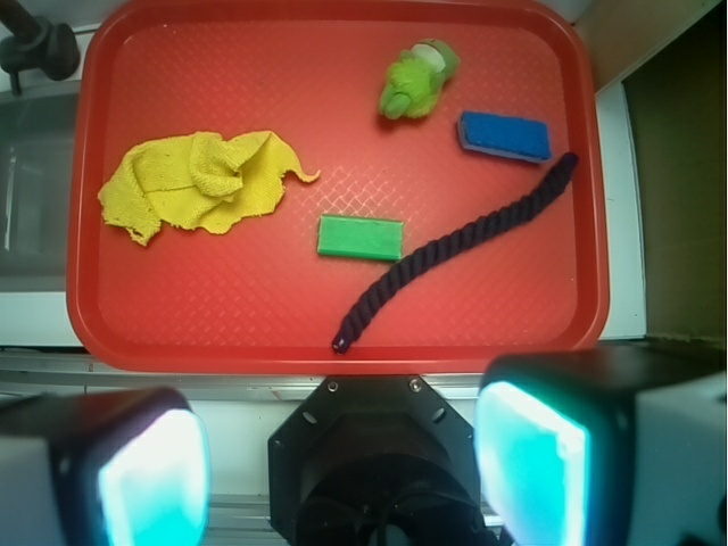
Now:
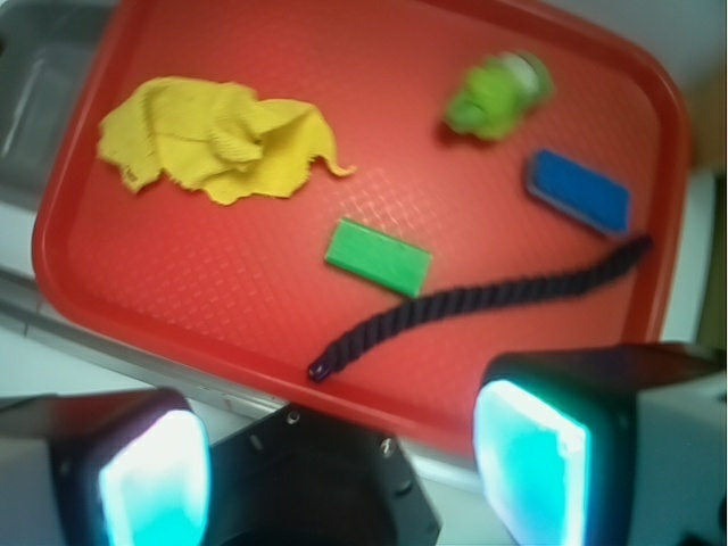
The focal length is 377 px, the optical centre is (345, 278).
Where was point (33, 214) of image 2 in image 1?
[59, 291]
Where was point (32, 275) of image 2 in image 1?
[75, 343]
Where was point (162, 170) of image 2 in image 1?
[161, 221]
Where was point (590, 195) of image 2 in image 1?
[514, 135]
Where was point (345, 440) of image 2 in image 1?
[380, 393]
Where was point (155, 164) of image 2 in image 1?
[154, 218]
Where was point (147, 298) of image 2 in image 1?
[181, 330]
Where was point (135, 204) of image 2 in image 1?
[147, 255]
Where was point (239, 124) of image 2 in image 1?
[217, 164]
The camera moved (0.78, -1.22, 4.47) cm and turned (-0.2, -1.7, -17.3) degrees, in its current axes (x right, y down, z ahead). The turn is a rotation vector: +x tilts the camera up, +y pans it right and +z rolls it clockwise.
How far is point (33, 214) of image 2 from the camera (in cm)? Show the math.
In image 1: (59, 291)
Lens distortion: too large to triangulate
Depth by eye ≈ 25.1 cm
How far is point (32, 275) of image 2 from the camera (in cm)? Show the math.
In image 1: (75, 343)
Lens distortion: too large to triangulate
Depth by eye ≈ 24.7 cm
